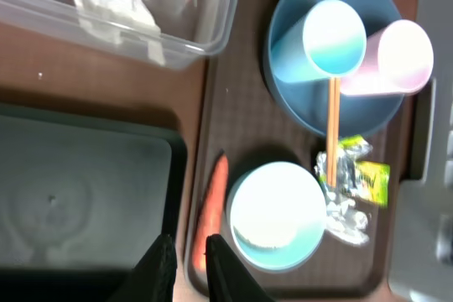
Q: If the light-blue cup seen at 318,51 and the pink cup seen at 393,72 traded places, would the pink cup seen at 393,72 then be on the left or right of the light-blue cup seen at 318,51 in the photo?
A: left
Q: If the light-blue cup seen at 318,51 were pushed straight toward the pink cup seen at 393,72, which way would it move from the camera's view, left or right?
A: right
